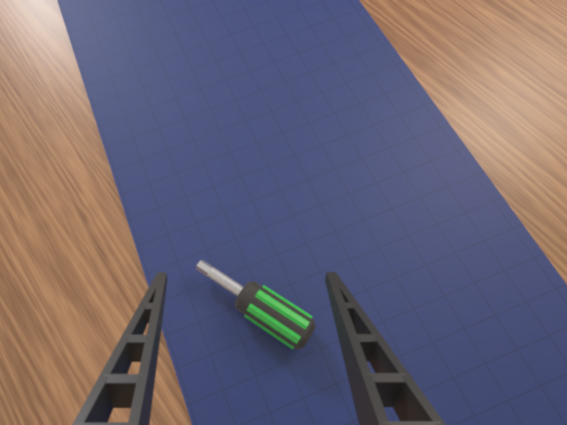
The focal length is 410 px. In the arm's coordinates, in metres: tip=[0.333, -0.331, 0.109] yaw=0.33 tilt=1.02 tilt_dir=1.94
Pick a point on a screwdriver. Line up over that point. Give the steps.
Screwdriver: at (266, 308)
Spot straight below the gripper: (249, 308)
Offset right in the image ≈ 0.010 m
Offset up in the image ≈ -0.001 m
Image right, in the arm's axes = (cos(yaw), sin(yaw)) = (cos(0.33), sin(0.33)) = (0.946, 0.324)
Image up, in the arm's axes = (-sin(yaw), cos(yaw)) = (-0.324, 0.946)
Move = offset right · image right + offset up · image up = 0.010 · (0.946, 0.324) + (-0.001) · (-0.324, 0.946) = (0.010, 0.002) m
New position = tip + move = (0.333, -0.331) + (0.010, 0.002) = (0.343, -0.329) m
Length of the move = √(0.010² + 0.002²) = 0.010 m
Lined up already (within 0.02 m)? 0.010 < 0.02, so yes
